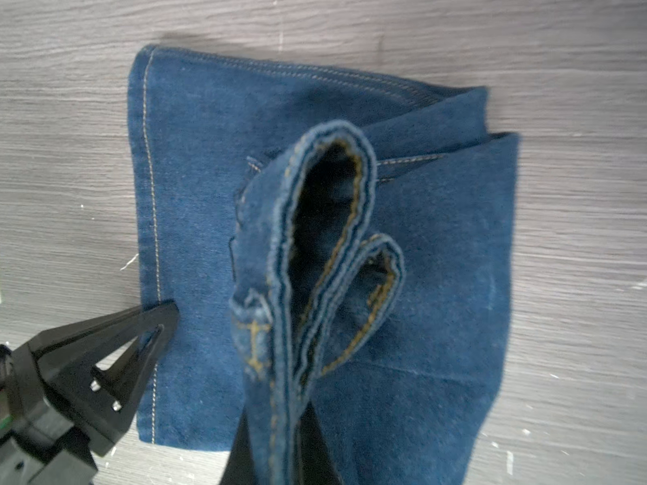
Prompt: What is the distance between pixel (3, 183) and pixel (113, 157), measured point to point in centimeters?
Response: 10.9 cm

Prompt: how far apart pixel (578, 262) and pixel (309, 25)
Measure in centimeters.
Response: 21.2 cm

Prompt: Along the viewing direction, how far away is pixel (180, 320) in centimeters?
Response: 19.0 cm

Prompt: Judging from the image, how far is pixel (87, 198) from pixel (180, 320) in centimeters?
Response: 11.8 cm

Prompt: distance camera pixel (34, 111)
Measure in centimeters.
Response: 18.2 cm

